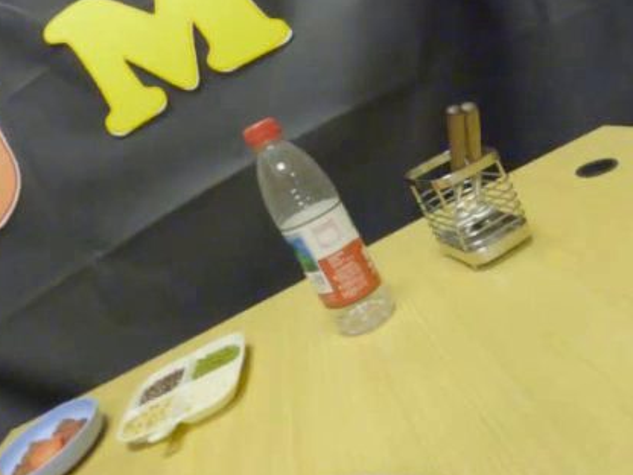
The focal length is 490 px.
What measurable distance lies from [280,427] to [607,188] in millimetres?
455

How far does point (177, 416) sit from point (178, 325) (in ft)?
1.281

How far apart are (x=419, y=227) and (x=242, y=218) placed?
28.7cm

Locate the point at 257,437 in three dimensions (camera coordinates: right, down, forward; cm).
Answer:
(-4.6, 18.5, 36.5)

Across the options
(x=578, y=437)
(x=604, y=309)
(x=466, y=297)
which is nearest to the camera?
(x=578, y=437)

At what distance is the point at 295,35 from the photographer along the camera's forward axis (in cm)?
76.0

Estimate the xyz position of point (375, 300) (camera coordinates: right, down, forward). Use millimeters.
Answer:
(53, 65, 439)

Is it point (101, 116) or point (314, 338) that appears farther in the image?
point (101, 116)

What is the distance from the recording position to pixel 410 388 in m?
0.333

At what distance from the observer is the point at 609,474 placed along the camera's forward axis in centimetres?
17.4

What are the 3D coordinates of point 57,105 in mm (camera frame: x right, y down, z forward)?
(-440, -281, 741)

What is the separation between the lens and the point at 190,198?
0.782 m

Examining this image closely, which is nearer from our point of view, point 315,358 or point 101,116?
point 315,358

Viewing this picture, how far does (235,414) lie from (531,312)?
281 mm

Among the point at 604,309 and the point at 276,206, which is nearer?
the point at 604,309

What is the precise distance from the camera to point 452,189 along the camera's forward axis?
1.453 feet

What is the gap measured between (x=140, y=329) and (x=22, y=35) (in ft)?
2.215

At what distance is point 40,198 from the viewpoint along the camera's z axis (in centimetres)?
75.1

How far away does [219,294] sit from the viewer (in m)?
0.808

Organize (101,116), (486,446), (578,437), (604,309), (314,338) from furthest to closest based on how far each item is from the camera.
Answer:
(101,116)
(314,338)
(604,309)
(486,446)
(578,437)

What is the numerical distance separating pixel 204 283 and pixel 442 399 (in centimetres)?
57.0

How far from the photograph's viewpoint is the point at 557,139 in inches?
31.90

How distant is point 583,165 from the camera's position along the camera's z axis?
597mm
